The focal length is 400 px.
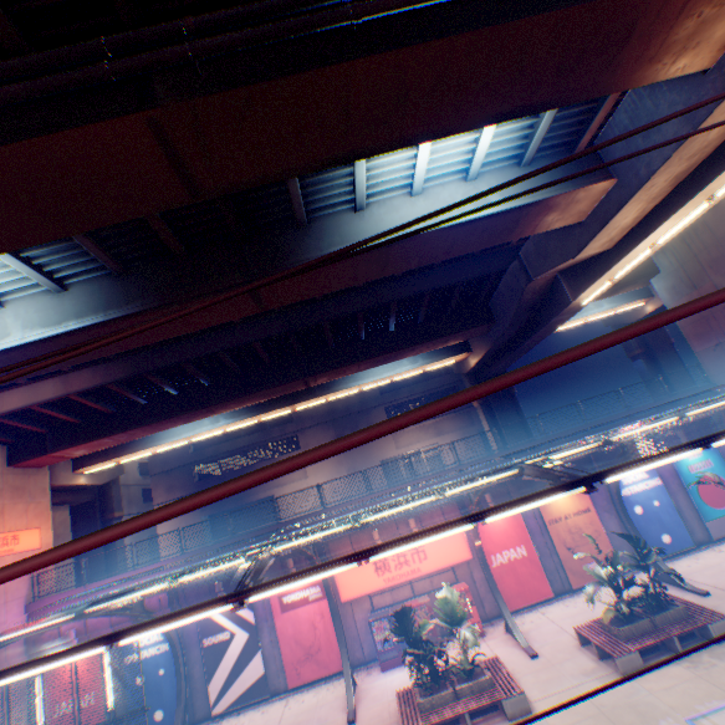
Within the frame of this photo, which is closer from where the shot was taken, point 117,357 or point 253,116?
point 253,116

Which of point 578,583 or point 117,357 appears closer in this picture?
point 117,357

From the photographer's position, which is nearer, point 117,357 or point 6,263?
point 6,263

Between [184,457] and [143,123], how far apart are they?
40928 mm

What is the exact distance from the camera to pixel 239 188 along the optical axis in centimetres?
785

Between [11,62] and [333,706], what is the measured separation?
838 inches

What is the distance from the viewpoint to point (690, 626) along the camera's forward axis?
13.0 metres

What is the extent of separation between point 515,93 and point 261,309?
884 cm

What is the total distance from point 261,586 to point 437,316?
1789 cm

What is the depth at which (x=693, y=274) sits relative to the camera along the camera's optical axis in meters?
21.6

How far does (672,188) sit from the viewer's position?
1184 cm

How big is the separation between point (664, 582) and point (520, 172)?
60.2ft

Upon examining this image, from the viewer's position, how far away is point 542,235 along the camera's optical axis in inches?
637

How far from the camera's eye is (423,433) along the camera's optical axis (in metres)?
42.5

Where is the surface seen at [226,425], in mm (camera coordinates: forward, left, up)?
(26739, 9156, -4232)

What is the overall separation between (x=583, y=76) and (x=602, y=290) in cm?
1190

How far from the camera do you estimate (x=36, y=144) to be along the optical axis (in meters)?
5.84

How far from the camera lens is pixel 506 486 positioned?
20875mm

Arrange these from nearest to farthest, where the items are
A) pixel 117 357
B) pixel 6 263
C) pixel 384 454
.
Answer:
1. pixel 6 263
2. pixel 117 357
3. pixel 384 454

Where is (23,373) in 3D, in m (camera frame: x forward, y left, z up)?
(2.19, 1.90, -0.06)

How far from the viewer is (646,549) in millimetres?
14302

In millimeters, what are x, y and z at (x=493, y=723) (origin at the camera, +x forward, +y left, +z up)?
(12418, -3941, -10901)

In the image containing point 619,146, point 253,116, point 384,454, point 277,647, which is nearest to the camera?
point 253,116
